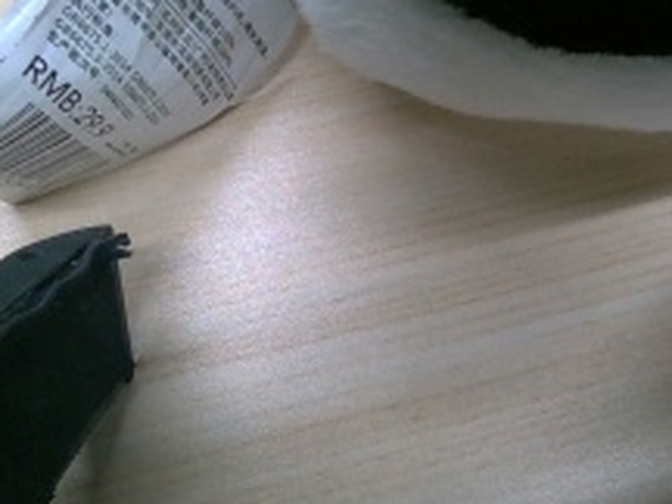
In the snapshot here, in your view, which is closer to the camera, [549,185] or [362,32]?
[362,32]

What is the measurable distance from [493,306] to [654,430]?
0.094ft

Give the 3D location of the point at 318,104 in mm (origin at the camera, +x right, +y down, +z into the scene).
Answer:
(-3, -26, 119)

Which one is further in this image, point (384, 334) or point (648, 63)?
point (384, 334)

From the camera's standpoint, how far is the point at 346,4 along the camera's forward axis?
7.4 centimetres

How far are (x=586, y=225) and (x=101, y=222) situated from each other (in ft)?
0.257

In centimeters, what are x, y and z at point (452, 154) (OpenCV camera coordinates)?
(2.0, -1.7, 11.3)

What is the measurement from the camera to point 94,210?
0.373ft

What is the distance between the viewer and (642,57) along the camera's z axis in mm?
60

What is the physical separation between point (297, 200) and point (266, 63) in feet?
0.081

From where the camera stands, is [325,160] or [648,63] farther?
[325,160]

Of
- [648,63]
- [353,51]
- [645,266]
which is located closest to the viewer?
[648,63]

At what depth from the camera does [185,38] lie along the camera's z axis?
100 millimetres

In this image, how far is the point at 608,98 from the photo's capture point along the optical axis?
2.74 inches

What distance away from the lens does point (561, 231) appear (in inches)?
4.16

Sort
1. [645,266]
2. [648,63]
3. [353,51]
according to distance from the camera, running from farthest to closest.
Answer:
1. [645,266]
2. [353,51]
3. [648,63]

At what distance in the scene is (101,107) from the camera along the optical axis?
0.095 metres

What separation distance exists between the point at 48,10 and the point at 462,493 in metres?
0.082

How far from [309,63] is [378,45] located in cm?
4.7

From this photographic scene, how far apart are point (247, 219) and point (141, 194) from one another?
18 millimetres

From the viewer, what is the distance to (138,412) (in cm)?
10.0

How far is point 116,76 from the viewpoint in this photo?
0.309ft

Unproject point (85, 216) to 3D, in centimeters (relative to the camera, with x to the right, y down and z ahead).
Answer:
(-4.0, -0.6, 11.4)
